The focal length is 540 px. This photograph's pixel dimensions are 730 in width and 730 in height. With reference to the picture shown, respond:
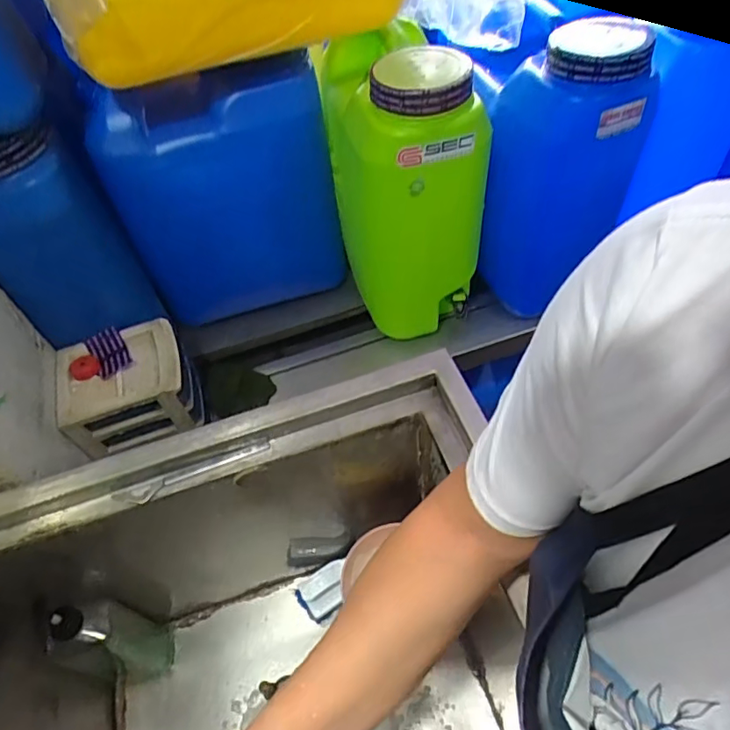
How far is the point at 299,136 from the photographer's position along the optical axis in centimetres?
79.8

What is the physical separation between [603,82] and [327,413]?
20.04 inches

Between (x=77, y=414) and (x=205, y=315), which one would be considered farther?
(x=205, y=315)

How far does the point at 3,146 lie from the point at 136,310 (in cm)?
31.4

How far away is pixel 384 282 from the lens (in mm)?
872

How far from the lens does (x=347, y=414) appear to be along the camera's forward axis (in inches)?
23.61

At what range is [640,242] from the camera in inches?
9.06

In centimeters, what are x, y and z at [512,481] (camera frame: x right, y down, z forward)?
(8.6, 6.8, 31.7)

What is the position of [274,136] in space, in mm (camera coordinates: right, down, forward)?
(-131, -328, 777)

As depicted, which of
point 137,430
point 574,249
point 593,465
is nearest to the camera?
point 593,465

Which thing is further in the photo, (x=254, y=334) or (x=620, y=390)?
(x=254, y=334)

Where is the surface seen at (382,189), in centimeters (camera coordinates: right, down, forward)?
(2.2, -21.7, 67.2)

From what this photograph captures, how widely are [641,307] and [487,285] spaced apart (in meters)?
0.776

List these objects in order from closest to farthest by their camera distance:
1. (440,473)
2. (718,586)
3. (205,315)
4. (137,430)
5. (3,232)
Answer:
(718,586) → (440,473) → (3,232) → (137,430) → (205,315)

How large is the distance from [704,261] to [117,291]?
0.815m

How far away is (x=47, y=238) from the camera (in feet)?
2.359

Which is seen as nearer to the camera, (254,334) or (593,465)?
(593,465)

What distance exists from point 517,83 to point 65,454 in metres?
0.797

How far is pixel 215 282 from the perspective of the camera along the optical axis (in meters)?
0.978

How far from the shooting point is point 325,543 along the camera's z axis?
89.4 centimetres

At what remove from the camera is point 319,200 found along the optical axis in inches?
36.41

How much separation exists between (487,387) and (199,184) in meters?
0.719

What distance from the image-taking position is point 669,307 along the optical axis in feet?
0.693
